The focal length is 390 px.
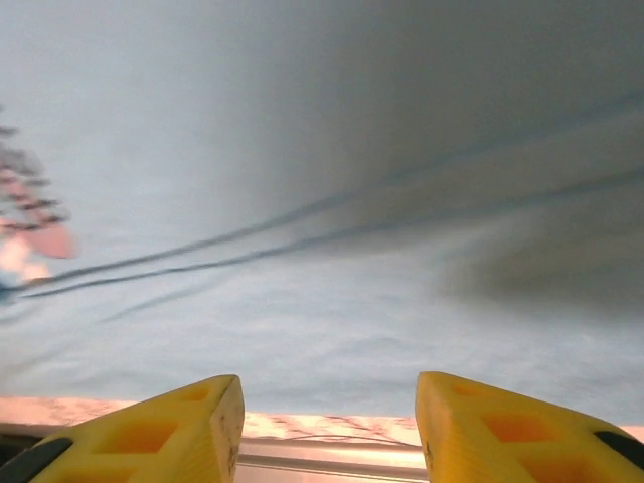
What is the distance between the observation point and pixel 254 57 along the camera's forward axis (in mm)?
106

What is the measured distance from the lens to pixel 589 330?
0.106m

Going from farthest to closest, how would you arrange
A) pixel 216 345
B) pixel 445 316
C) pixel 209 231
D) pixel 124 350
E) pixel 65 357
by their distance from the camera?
1. pixel 65 357
2. pixel 124 350
3. pixel 216 345
4. pixel 209 231
5. pixel 445 316

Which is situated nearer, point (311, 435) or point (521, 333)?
point (521, 333)

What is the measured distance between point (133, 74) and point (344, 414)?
0.148 m

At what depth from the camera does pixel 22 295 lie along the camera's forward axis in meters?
0.225

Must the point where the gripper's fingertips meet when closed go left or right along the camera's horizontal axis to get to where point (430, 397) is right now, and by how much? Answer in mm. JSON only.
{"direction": "right", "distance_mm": 21}

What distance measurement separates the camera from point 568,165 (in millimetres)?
90

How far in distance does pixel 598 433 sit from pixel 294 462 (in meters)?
0.165

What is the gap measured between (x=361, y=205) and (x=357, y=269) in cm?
2.2

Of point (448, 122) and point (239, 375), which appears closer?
point (448, 122)

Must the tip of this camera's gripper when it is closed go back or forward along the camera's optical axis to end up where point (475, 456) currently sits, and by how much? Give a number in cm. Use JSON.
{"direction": "back", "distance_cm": 3.2}

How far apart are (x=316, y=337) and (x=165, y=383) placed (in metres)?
0.110

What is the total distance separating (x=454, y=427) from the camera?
0.069m

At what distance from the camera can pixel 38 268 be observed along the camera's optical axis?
0.668ft

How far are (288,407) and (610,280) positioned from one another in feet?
0.442

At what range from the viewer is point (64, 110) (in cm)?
14.3

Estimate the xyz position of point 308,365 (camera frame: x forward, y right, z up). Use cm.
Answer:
(15.8, -0.7, -5.0)

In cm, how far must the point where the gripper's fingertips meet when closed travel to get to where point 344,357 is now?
5.5

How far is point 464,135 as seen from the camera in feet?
0.313

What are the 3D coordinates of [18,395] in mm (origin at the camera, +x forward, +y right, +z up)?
(310, -244, -123)

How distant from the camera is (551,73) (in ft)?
0.273

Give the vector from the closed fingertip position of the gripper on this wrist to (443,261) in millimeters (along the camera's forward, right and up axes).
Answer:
(20, 33, 30)

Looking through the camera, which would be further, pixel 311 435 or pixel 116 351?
pixel 116 351

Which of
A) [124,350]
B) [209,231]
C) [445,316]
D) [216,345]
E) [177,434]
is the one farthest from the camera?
[124,350]

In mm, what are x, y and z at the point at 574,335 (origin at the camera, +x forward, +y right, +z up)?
(109, 70, -26)

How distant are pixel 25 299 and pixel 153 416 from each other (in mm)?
212
